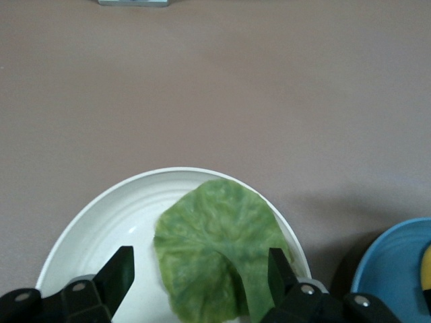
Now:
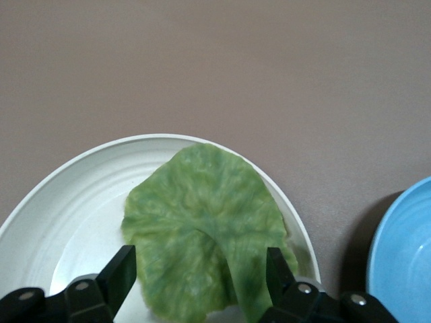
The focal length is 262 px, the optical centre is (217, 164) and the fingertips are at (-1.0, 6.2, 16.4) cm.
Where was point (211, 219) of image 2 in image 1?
[229, 244]
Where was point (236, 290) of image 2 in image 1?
[249, 305]
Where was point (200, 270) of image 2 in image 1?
[219, 286]
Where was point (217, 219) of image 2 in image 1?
[234, 244]
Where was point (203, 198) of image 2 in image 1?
[224, 226]
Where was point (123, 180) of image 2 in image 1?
[154, 202]
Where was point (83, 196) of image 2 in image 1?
[120, 215]
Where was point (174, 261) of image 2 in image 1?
[196, 277]
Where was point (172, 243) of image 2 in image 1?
[195, 261]
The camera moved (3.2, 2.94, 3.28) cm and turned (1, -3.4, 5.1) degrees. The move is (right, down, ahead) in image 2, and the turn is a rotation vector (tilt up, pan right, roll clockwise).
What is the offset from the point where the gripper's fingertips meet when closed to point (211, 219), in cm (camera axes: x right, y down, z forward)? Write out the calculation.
In image 1: (229, 244)
Lens distortion: small
With the camera's turn undone = (229, 244) rotated by (-1, 3.4, -5.1) degrees = (252, 247)
Shift in x = 252 - 211 = 41 px
Pixels from centre = 252 - 217 = 35 px
Depth = (focal length · move right - pixels from centre · move ahead) / shift = (262 · 3.2 - 35 · 3.28) / 41 = (838.4 - 114.8) / 41 = 723.6 / 41 = 17.6 cm
Right of the camera = (x - centre x) · depth / focal length = (211 - 217) · 17.6 / 262 = -0.4 cm
Down from the camera = (y - centre y) · depth / focal length = (219 - 164) · 17.6 / 262 = 3.7 cm
Offset = (right, down, depth) - fingertips = (-0.4, 3.7, 17.6) - (-1.0, 6.2, 16.4) = (0.6, -2.5, 1.2) cm
Between the fingers? no
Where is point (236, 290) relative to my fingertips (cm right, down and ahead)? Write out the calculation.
In image 1: (249, 305)
Lens distortion: small
With the camera's turn undone = (249, 305) rotated by (-1, 3.4, -5.1) degrees = (278, 308)
Shift in x = 278 - 236 = 42 px
Pixels from centre = 278 - 217 = 61 px
Depth = (focal length · move right - pixels from centre · move ahead) / shift = (262 · 3.2 - 61 · 3.28) / 42 = (838.4 - 200.08) / 42 = 638.32 / 42 = 15.2 cm
Right of the camera = (x - centre x) · depth / focal length = (236 - 217) · 15.2 / 262 = 1.1 cm
Down from the camera = (y - centre y) · depth / focal length = (290 - 164) · 15.2 / 262 = 7.3 cm
Offset = (right, down, depth) - fingertips = (1.1, 7.3, 15.2) - (-1.0, 6.2, 16.4) = (2.1, 1.1, -1.2) cm
Between the fingers? maybe
